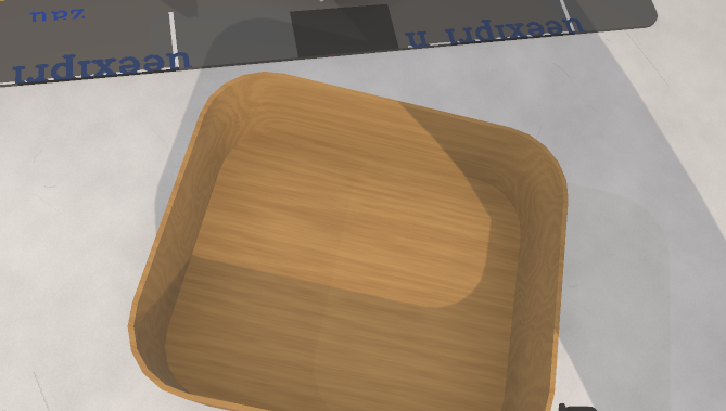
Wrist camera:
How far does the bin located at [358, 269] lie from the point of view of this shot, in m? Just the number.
0.29
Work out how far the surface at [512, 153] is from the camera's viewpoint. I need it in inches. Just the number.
11
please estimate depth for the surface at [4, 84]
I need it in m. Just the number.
0.31
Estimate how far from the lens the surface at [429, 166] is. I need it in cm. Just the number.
32
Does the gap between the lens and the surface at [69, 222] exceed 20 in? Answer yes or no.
No
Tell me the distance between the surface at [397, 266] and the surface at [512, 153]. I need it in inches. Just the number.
3
